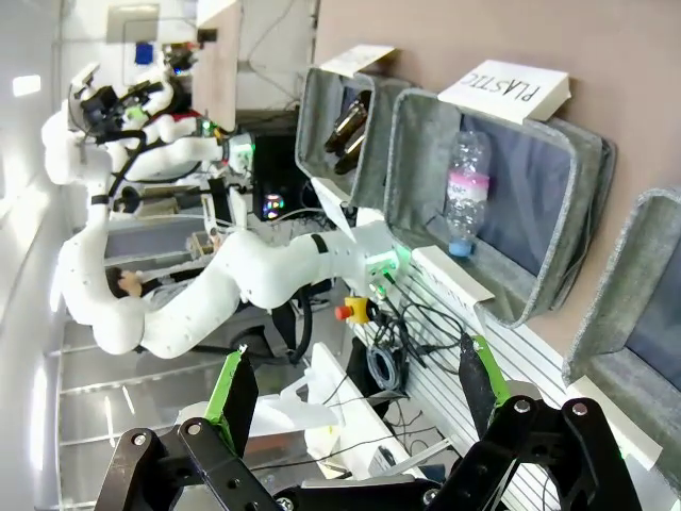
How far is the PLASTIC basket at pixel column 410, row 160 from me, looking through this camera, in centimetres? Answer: about 50.0 centimetres
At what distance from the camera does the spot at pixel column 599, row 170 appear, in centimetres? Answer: about 31.4 centimetres
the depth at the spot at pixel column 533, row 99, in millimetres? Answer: about 301 millimetres
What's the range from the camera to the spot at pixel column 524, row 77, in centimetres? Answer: about 32.4 centimetres
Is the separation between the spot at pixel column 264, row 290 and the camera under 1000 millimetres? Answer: yes
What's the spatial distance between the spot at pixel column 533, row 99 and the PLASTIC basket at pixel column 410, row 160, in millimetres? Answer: about 215 millimetres
